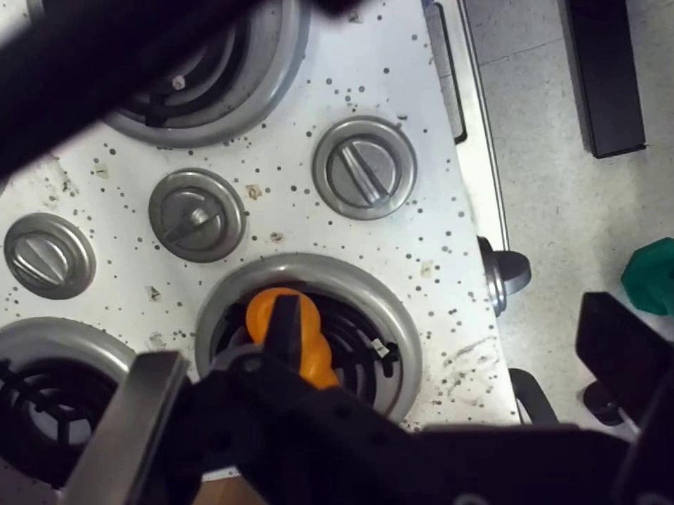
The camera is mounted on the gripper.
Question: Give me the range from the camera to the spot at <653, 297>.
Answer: approx. 798 millimeters

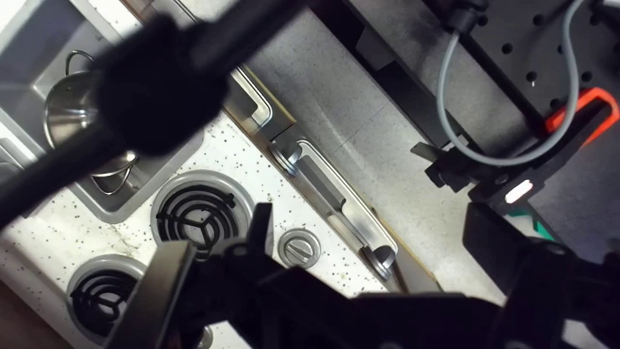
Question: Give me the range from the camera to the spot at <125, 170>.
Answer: approx. 427 millimeters

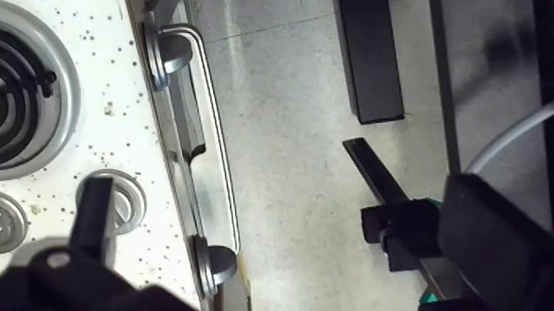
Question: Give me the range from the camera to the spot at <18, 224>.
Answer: approx. 443 millimeters

